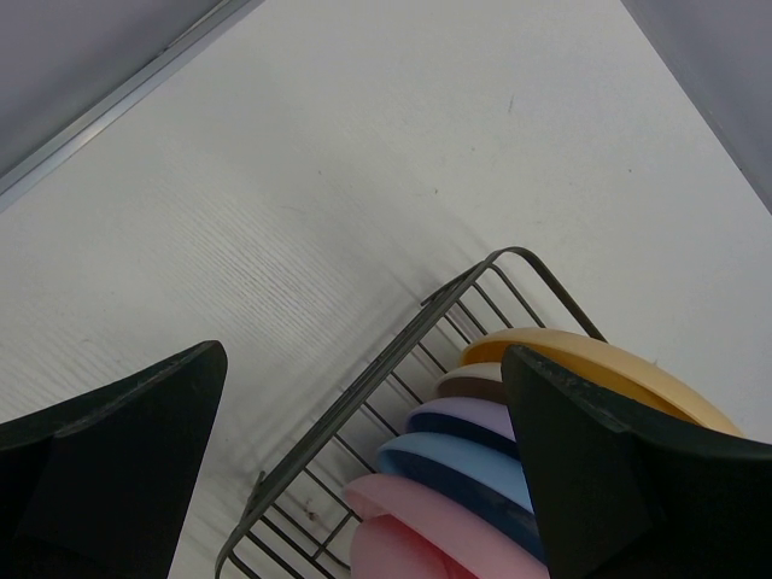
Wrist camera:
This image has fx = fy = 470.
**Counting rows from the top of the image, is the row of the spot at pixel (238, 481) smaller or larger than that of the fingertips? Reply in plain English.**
The row number is larger for the spot at pixel (238, 481).

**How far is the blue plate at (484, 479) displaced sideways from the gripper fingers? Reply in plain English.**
Relative to the jaws, the side-to-side position of the blue plate at (484, 479) is 5.2 cm right.

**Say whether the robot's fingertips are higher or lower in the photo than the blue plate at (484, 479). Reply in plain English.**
The robot's fingertips are higher in the photo.

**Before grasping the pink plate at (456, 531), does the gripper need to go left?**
No

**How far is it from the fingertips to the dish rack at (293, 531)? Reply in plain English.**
The dish rack at (293, 531) is located 23.9 cm from the end effector's fingertips.

